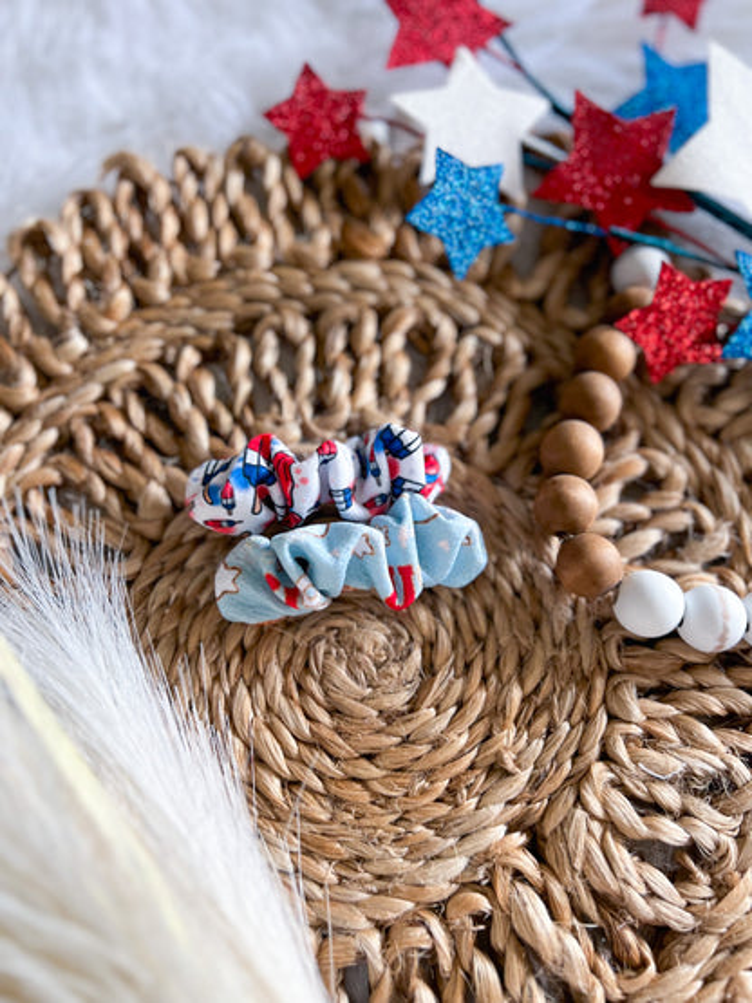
**In this picture, how far from the camera is the ruffled fabric scrunchie at (349, 562) (centimetres)?**
37.4 centimeters

**Q: distance between the red glitter star at (615, 167) and the blue glitter star at (463, 210) (centimetres)?**
4.9 centimeters

**What is the distance between the camera and the red glitter star at (615, 167) (centimetres)?**
43.5 centimeters

**What distance separates the blue glitter star at (463, 210) from the camera (centimetres)?**
41.9 centimeters

**I'm wondering how far the white painted bead at (649, 604) is from the ruffled fabric scrunchie at (349, 562). I need it in centimetres.**
7.5 centimeters

**Depth estimate for the white painted bead at (649, 604), please. I need it in centimetres.**
37.8 centimeters

